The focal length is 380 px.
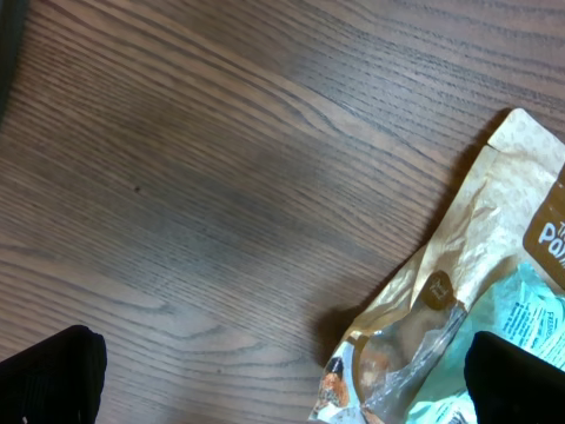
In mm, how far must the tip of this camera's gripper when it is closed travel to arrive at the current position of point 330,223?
150

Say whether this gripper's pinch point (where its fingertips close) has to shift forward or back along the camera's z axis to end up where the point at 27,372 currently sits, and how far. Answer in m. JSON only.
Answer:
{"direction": "back", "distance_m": 0.024}

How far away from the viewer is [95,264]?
24.5 centimetres

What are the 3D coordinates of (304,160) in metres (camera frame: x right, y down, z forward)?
(0.013, -0.031, 0.229)

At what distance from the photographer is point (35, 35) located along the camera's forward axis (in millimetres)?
207

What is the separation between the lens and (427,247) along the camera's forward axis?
0.769 ft

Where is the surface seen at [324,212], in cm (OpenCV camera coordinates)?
(2.6, 0.0, 23.8)

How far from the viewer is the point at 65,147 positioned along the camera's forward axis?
8.83 inches

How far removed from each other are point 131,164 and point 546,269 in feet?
0.803

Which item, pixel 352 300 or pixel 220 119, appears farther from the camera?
pixel 352 300

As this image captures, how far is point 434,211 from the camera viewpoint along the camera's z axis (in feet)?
0.783

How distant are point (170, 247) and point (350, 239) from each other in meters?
0.114

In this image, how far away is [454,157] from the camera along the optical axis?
23.0cm

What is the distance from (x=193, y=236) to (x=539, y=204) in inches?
7.96

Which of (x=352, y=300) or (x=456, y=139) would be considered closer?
(x=456, y=139)

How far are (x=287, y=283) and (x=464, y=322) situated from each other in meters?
0.106

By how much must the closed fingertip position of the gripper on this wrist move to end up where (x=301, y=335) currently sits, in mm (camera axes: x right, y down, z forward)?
(15, 50, 166)

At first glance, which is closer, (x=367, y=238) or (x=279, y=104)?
(x=279, y=104)

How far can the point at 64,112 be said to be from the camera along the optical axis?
0.219m

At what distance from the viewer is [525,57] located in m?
0.215

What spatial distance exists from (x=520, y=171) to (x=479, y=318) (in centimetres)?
8.5

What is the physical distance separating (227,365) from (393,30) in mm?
238

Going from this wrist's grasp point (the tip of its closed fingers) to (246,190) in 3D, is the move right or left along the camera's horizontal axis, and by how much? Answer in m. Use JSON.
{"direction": "left", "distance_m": 0.021}

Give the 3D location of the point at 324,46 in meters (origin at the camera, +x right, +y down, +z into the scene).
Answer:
(0.023, -0.092, 0.212)

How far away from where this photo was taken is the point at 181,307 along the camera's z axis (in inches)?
10.02
